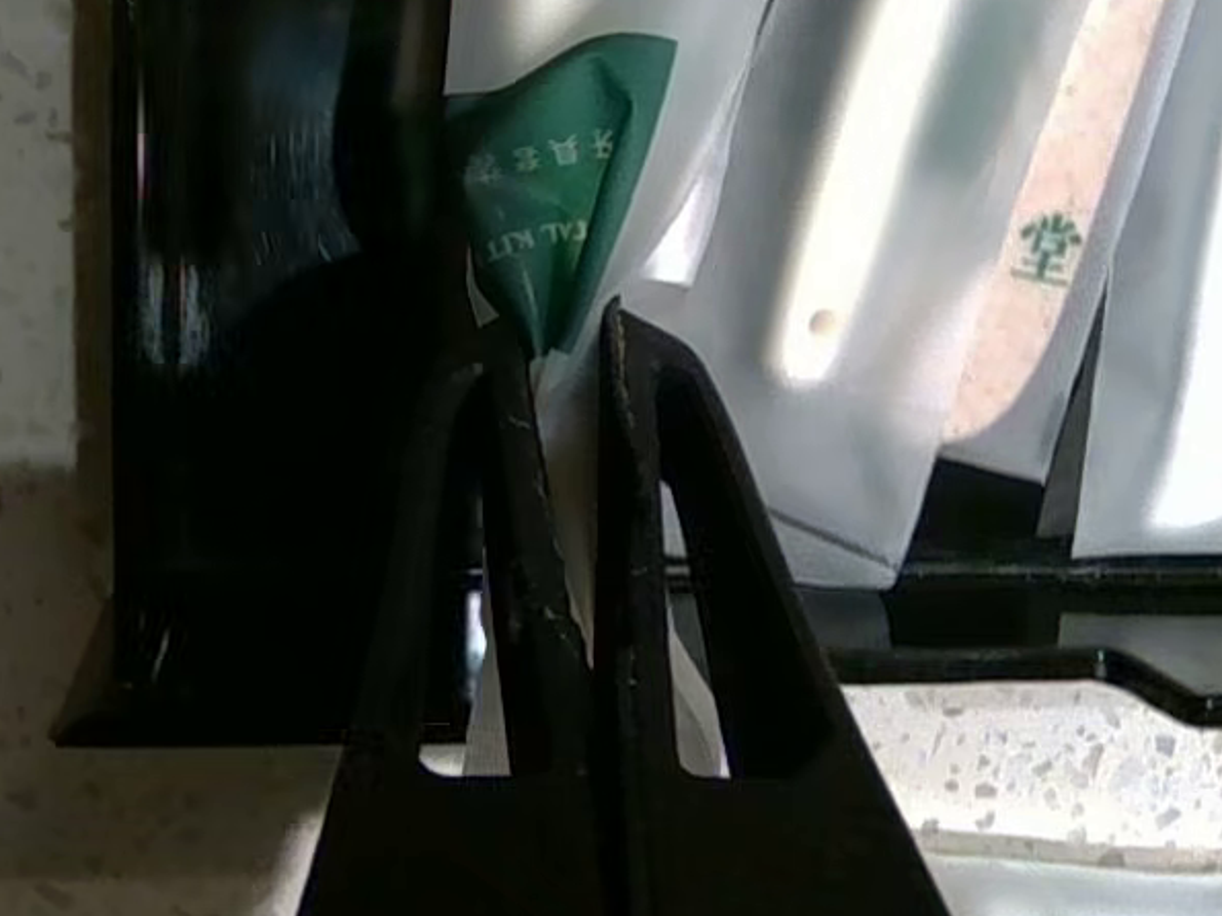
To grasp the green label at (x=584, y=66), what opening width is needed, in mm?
20 mm
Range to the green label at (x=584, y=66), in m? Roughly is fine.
0.15 m
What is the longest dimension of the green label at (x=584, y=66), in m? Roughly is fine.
0.03 m
